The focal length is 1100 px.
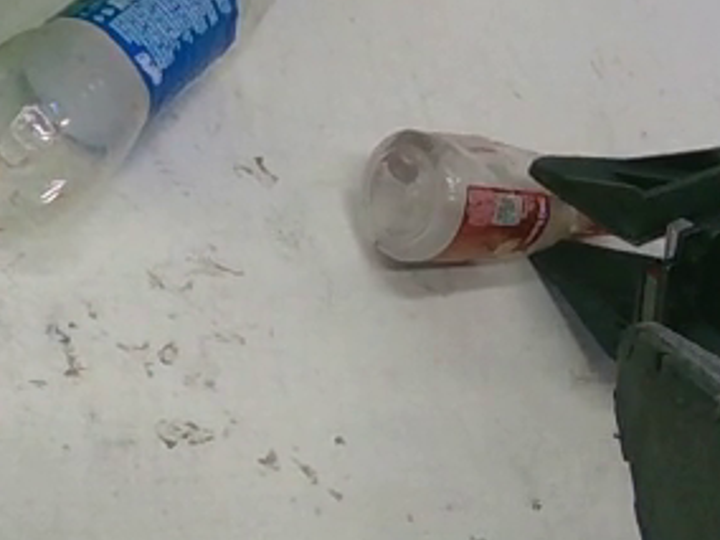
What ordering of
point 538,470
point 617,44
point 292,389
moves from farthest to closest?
point 617,44
point 538,470
point 292,389

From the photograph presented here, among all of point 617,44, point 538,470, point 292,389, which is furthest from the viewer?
point 617,44

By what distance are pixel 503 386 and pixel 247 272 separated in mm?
128

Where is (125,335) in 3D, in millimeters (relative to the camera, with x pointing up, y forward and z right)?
(-25, 414, -89)

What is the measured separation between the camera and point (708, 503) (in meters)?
0.12

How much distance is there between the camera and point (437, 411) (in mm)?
471

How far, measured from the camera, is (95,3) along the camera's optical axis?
0.41 metres

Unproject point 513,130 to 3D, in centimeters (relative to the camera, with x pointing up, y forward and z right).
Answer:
(7.5, 59.1, 8.2)

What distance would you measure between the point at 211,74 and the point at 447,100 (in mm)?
137

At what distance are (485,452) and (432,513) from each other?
4.2 centimetres

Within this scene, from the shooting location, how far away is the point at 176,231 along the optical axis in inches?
17.68

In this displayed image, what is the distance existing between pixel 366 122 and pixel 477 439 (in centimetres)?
16.5

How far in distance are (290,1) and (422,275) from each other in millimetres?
161

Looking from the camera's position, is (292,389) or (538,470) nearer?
(292,389)

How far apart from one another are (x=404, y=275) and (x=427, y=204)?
46 mm

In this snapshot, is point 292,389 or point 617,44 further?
point 617,44

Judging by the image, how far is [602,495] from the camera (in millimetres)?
492

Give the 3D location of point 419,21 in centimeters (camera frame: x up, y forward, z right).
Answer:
(13.6, 59.7, 3.2)

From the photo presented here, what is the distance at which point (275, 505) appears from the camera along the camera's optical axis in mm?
410

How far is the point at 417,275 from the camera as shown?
50.4 cm

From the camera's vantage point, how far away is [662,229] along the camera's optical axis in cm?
46.4

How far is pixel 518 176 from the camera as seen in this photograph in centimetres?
48.5
